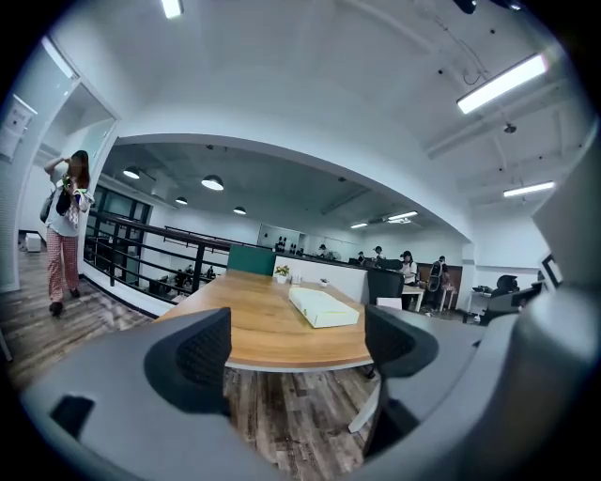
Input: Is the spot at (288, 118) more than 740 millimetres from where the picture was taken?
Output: yes
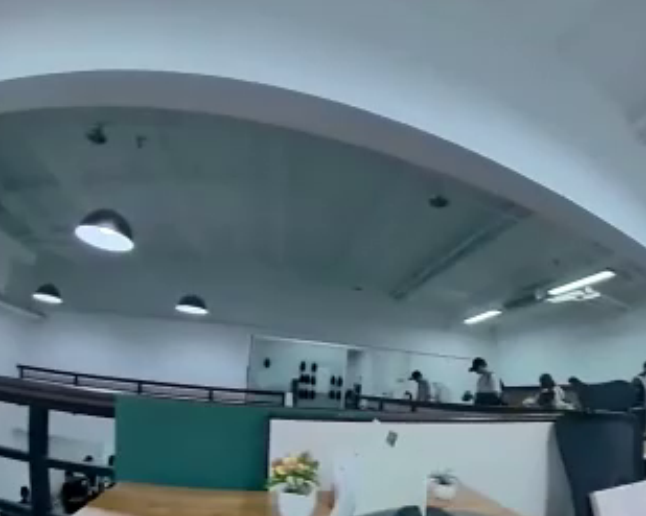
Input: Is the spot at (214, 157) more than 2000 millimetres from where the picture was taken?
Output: yes
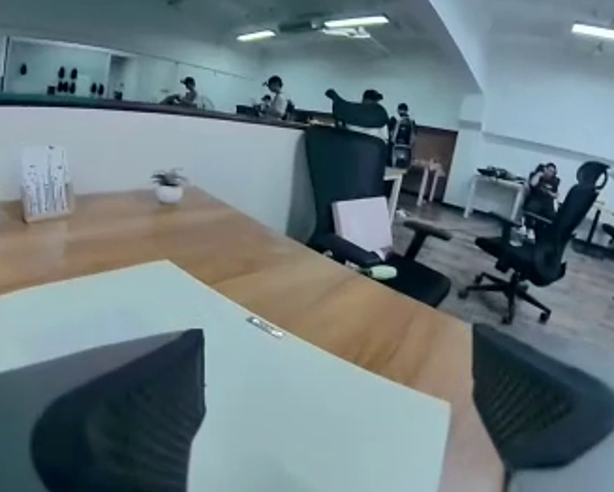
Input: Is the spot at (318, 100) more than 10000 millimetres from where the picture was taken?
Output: no
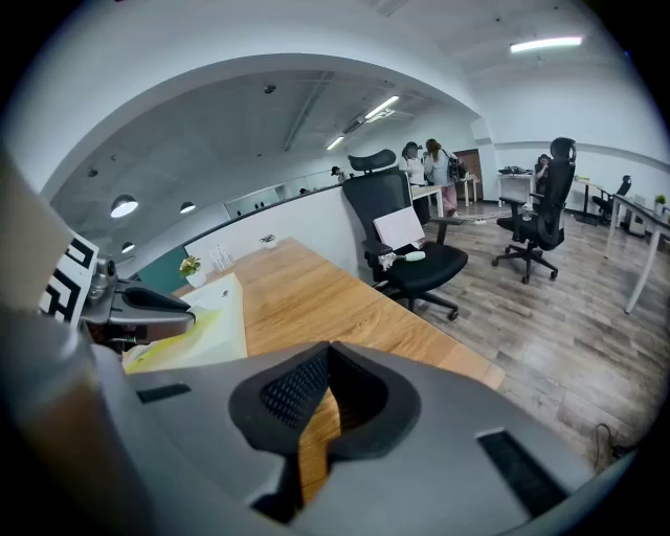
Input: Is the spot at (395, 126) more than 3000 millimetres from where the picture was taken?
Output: yes
